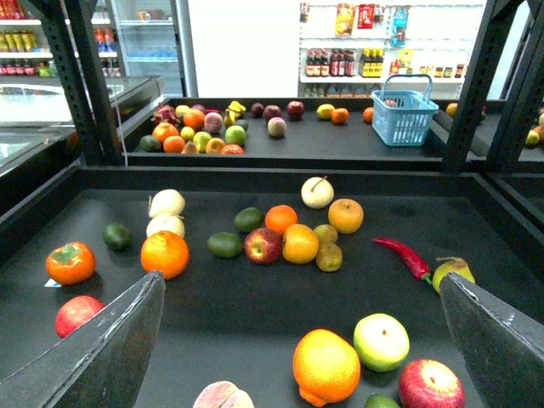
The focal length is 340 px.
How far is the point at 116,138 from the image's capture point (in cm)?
103.7

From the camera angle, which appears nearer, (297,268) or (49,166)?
(297,268)

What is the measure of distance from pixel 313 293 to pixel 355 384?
0.707ft

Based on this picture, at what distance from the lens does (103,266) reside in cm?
73.9

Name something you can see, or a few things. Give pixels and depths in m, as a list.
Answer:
- green apple [382,342]: 0.504 m
- red apple [263,246]: 0.709 m
- red chili [404,256]: 0.745 m
- tier [254,323]: 0.608 m

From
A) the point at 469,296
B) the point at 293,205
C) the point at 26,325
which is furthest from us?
the point at 293,205

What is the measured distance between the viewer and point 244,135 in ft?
4.453

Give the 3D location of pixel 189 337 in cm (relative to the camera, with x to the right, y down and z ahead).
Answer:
(-14.3, 22.4, 58.6)

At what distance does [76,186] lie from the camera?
0.992 m

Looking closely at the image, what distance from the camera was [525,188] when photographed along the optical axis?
0.989 metres

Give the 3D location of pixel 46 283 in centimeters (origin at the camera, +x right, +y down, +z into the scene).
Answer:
(-47.0, 15.7, 69.7)

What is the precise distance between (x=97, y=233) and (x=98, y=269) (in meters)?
0.143

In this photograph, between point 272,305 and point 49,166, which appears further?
point 49,166

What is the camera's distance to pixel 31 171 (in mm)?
936

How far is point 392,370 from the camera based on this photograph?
1.723 feet

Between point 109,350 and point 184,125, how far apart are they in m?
1.571

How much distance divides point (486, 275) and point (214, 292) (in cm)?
57.0

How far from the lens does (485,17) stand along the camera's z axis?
32.55 inches
